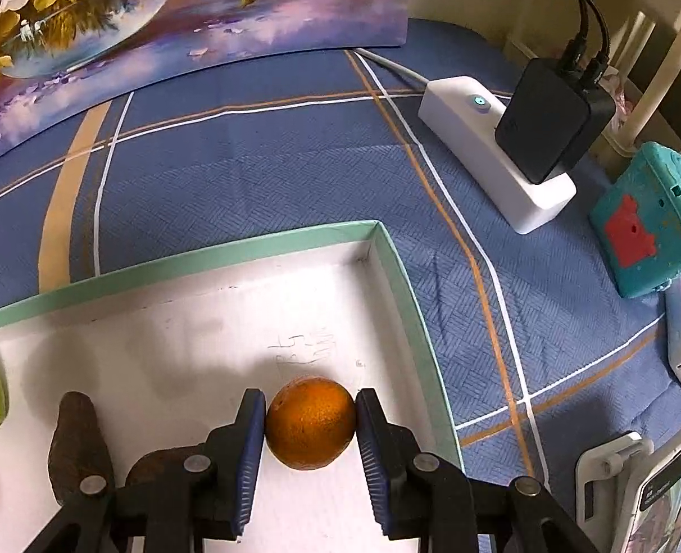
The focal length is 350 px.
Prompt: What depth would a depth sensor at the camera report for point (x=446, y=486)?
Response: 0.065 metres

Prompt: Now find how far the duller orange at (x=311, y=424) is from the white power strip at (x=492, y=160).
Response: 0.174 metres

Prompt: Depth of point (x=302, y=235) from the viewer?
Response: 0.142 metres

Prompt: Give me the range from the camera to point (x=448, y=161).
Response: 0.208 metres

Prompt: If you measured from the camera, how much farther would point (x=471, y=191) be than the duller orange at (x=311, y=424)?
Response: 0.096 metres

